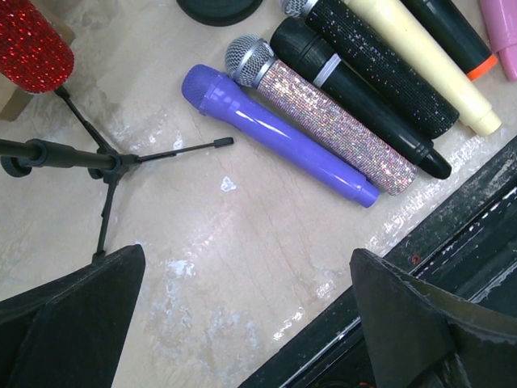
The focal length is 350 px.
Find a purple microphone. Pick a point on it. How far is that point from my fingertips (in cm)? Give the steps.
Where the fingertips would meet: pixel (246, 253), depth ≈ 14.8 cm
Purple microphone: pixel (212, 93), depth ≈ 34.6 cm
Ahead = object depth - fingertip depth = 34.6 - 14.8 = 19.8 cm
Right of the fingertips ≈ -4.3 cm
Down from the fingertips ≈ -12.6 cm
Distance = sqrt(ahead^2 + right^2 + down^2) = sqrt(19.8^2 + (-4.3)^2 + (-12.6)^2) = 23.9 cm
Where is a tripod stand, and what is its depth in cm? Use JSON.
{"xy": [39, 153], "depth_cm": 24.3}
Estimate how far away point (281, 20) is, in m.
0.385
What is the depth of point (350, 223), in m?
0.393
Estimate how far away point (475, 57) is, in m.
0.352
